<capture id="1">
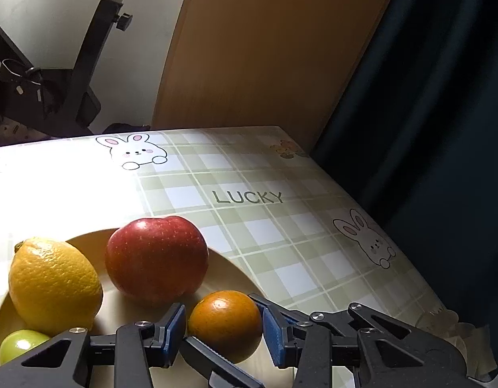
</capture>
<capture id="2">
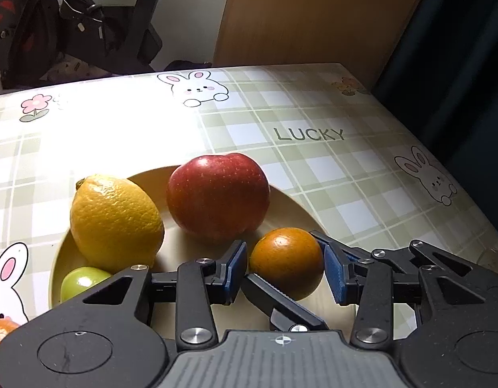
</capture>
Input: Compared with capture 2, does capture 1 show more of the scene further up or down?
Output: Up
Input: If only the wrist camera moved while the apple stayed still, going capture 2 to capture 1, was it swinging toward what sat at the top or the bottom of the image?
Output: The top
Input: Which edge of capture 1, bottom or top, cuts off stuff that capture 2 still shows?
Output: Bottom
